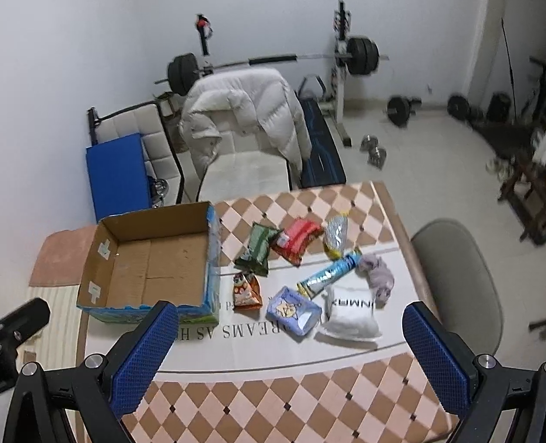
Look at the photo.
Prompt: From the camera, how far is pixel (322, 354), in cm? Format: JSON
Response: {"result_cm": 49.6}

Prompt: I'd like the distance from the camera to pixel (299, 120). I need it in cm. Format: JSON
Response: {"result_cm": 120.8}

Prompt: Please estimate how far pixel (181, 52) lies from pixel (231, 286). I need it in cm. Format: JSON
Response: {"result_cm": 196.1}

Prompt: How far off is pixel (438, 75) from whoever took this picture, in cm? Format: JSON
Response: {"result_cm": 197.9}

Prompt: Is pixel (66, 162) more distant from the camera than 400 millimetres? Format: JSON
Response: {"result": true}

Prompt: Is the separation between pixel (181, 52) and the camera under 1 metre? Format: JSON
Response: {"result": false}

